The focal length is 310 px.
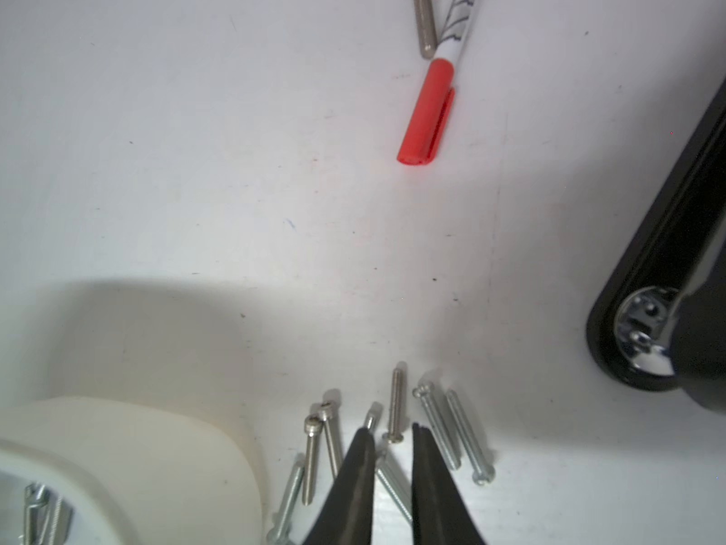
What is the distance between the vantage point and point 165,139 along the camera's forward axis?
17.1cm

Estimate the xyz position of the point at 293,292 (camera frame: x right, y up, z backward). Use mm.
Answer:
(-32, -9, -145)

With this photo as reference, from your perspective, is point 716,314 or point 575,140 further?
point 575,140

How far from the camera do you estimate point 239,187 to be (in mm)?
156

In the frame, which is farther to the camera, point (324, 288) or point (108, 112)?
point (108, 112)

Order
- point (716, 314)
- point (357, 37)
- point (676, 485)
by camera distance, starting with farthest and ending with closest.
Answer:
point (357, 37)
point (676, 485)
point (716, 314)

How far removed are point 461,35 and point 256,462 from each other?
198 millimetres

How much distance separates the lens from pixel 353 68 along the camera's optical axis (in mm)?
144

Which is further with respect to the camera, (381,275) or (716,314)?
(381,275)

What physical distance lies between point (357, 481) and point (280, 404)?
0.083 m

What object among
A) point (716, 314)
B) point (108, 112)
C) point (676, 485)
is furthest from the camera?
point (108, 112)

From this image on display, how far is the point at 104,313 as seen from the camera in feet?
0.568

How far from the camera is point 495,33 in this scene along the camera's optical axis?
5.01 inches

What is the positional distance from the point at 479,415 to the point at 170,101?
0.693 ft

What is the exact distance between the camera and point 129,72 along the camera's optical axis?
18.0 centimetres

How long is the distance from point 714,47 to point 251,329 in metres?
0.217

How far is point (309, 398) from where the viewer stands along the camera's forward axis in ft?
0.459

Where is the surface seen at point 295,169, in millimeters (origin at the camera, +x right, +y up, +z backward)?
(-32, 46, -149)

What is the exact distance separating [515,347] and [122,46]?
25.4cm

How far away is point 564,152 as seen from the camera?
117 mm

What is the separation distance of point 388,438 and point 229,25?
205 mm

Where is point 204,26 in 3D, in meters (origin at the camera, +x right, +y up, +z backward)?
(-0.084, 0.123, -0.169)

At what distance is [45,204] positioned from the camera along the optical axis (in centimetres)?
18.9
